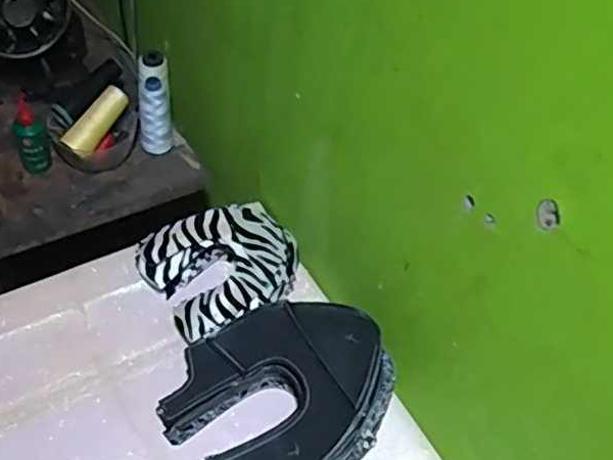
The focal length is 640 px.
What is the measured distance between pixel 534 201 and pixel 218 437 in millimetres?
402

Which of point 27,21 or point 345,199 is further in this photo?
point 27,21

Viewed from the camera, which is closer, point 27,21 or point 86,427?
point 86,427

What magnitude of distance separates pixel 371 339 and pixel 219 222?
0.794ft

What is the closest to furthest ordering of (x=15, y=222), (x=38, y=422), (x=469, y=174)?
(x=469, y=174), (x=38, y=422), (x=15, y=222)

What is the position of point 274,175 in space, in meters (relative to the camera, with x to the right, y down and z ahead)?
(-0.046, -0.070, 0.879)

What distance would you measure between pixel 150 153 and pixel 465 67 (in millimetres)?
561

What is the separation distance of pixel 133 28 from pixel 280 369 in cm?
71.4

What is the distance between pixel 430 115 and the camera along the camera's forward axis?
567 mm

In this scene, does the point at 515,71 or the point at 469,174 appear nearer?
the point at 515,71

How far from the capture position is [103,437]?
66.0 centimetres

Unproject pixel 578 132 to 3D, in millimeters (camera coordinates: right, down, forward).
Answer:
(169, -58, 440)

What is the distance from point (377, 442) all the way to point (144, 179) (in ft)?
1.651

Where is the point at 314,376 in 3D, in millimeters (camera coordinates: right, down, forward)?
(7, 155, 662)

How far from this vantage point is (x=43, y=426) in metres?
0.662

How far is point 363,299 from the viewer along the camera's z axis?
0.743 m

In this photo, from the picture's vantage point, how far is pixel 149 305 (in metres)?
0.778

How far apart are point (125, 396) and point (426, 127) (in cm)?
43.1

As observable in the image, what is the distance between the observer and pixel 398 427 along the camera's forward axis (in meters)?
0.716

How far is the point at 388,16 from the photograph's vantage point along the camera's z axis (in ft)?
1.930

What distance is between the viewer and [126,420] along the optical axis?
0.675 metres

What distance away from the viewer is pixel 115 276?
0.792m

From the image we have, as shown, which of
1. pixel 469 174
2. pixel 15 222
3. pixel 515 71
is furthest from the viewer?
pixel 15 222
